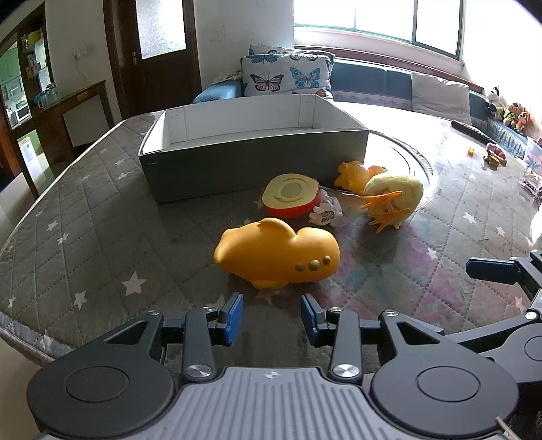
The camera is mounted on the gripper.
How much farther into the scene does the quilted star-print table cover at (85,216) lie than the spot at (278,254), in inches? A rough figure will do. 4
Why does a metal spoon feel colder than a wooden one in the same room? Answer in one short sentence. Metal conducts heat away from your hand faster than wood does.
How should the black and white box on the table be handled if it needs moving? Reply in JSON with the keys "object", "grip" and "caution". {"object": "black and white box", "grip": "hold it by opposite sides and keep it level", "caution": "avoid bumping the toys in front of it"}
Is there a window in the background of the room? Yes, there is a window at the back of the room.
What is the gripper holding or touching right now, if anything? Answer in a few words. Nothing, as far as I can see
